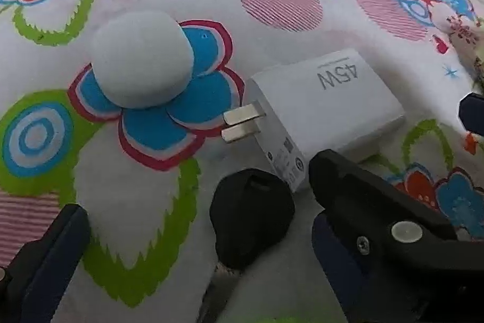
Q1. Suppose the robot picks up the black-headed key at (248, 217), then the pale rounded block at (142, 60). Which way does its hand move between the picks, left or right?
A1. Left

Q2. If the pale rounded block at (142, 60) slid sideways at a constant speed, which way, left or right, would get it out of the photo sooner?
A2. Left

